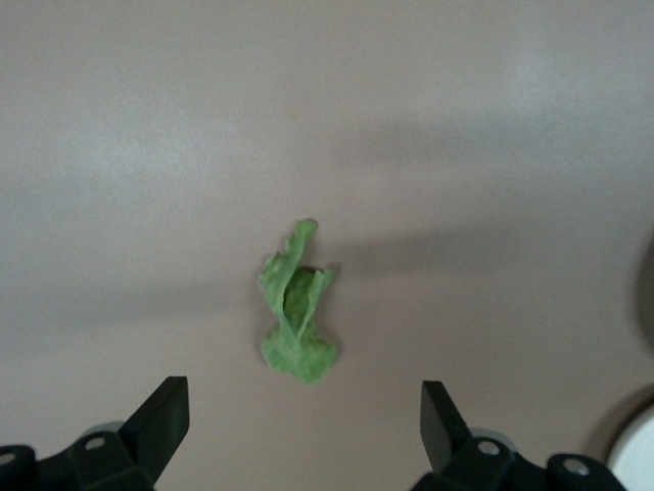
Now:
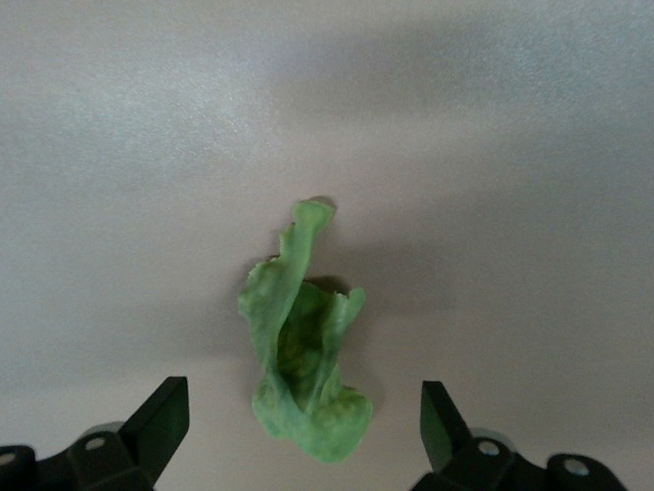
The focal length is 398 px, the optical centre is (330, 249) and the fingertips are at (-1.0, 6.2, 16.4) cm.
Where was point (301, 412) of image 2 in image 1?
[295, 337]
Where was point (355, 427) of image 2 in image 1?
[324, 356]
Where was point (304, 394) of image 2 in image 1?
[296, 327]
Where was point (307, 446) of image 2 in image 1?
[296, 362]
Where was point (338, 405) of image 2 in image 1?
[315, 342]
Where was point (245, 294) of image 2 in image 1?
[264, 272]
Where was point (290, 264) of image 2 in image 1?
[291, 254]
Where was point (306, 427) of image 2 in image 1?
[296, 347]
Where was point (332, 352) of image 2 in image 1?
[314, 304]
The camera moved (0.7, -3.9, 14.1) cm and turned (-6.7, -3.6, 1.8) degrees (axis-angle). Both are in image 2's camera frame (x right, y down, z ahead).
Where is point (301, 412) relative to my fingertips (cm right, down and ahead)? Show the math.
In image 1: (295, 337)
Lens distortion: small
Without the rotation = (295, 337) rotated by (6.7, 3.6, -1.8) degrees = (323, 290)
Parallax in y = 290 - 412 = -122 px
Pixels from centre = 290 - 249 = 41 px
Depth = (focal length * move down - pixels from centre * move ahead) / parallax = (398 * (-3.9) - 41 * 14.1) / (-122) = (-1552.2 - 578.1) / (-122) = -2130.3 / (-122) = 17.5 cm
Right of the camera = (x - centre x) * depth / focal length = (301 - 330) * 17.5 / 398 = -1.3 cm
Down from the camera = (y - centre y) * depth / focal length = (412 - 249) * 17.5 / 398 = 7.2 cm
From the fingertips = (right, down, depth) - fingertips = (-1.3, 7.2, 17.5) - (-1.0, 6.2, 16.4) = (-0.3, 1.0, 1.1) cm
Would closing now pinch that exact spot? maybe
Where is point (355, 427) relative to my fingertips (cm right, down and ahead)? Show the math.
In image 1: (324, 356)
Lens distortion: small
Without the rotation = (324, 356) rotated by (6.7, 3.6, -1.8) degrees = (351, 307)
Parallax in y = 307 - 427 = -120 px
Pixels from centre = 307 - 249 = 58 px
Depth = (focal length * move down - pixels from centre * move ahead) / parallax = (398 * (-3.9) - 58 * 14.1) / (-120) = (-1552.2 - 817.8) / (-120) = -2370 / (-120) = 19.8 cm
Right of the camera = (x - centre x) * depth / focal length = (355 - 330) * 19.8 / 398 = 1.2 cm
Down from the camera = (y - centre y) * depth / focal length = (427 - 249) * 19.8 / 398 = 8.9 cm
From the fingertips = (right, down, depth) - fingertips = (1.2, 8.9, 19.8) - (-1.0, 6.2, 16.4) = (2.2, 2.7, 3.4) cm
Would closing now pinch that exact spot? no
